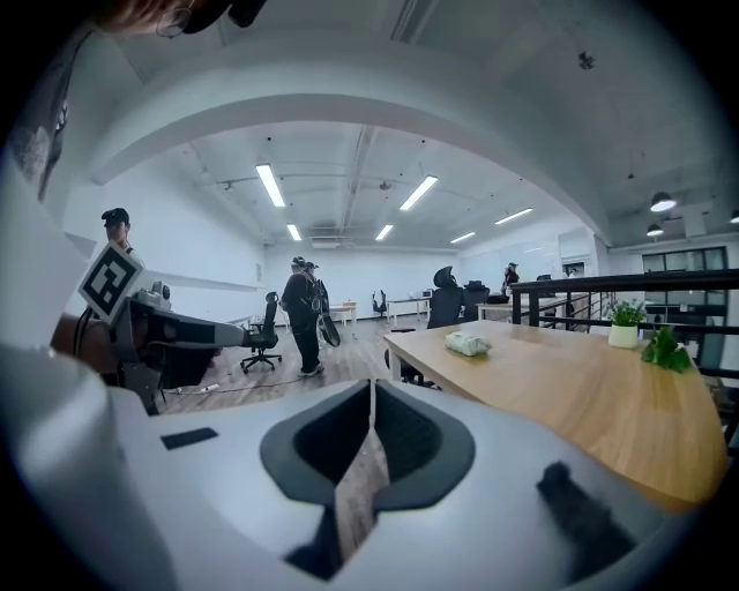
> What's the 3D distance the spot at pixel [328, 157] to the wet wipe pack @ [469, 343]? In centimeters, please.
about 346.3 cm
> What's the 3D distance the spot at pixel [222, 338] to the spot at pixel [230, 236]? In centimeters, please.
about 483.9 cm
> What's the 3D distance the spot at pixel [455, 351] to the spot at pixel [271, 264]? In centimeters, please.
about 641.6 cm
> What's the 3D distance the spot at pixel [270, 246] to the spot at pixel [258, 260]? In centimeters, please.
about 86.0 cm
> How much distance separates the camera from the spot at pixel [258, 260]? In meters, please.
about 4.965 m
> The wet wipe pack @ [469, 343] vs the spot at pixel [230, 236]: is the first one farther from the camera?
no
